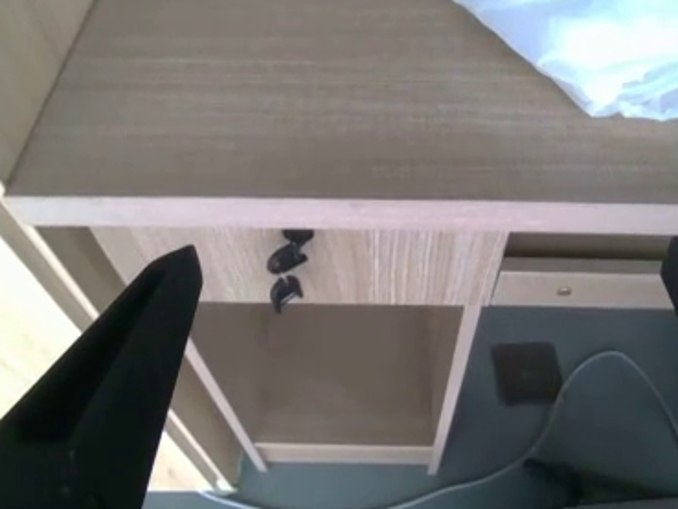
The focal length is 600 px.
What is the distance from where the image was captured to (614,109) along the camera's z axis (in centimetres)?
35.8

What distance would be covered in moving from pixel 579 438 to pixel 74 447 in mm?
938

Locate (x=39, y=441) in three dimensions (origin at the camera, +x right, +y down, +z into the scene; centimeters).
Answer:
(-4.0, 2.5, 8.2)

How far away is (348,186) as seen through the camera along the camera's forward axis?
0.352 metres

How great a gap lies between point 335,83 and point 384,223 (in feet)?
0.366

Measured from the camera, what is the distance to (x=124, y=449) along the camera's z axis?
0.093 m

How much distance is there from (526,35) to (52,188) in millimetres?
298

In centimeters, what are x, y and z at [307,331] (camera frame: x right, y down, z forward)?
(-4.7, 11.8, 91.6)

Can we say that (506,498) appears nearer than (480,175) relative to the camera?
No

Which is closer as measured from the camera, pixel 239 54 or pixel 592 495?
pixel 239 54

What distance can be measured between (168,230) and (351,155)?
0.130 m

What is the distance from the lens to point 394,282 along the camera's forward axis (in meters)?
0.441

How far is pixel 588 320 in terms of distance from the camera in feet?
3.418

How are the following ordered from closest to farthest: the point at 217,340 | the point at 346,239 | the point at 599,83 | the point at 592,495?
the point at 599,83, the point at 346,239, the point at 217,340, the point at 592,495

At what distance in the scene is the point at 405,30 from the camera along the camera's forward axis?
0.440 metres

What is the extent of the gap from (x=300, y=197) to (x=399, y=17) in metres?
0.187

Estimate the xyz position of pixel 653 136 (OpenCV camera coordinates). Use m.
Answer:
(0.198, -0.074, 0.371)

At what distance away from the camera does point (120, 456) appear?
9.2cm

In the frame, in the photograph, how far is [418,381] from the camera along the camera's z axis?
2.831 ft

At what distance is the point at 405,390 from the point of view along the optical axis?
2.805 ft

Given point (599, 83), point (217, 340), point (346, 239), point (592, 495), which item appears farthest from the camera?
point (592, 495)

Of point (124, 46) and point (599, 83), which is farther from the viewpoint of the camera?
point (124, 46)

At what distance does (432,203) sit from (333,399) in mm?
564
